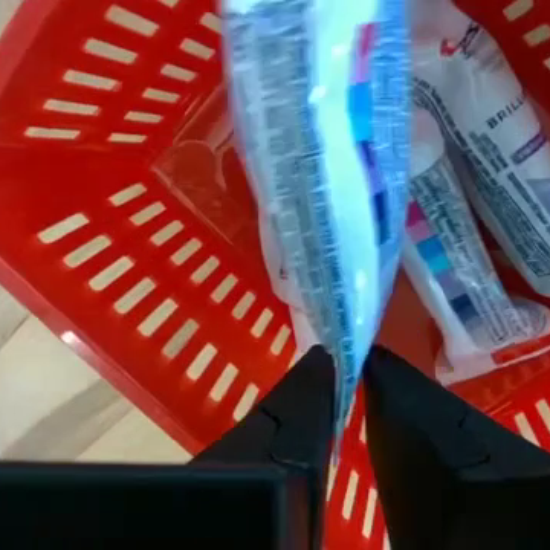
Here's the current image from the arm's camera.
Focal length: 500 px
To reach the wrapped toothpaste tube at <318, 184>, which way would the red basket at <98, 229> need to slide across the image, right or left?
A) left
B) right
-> B
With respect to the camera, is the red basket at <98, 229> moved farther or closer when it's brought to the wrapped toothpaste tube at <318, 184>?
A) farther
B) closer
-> B
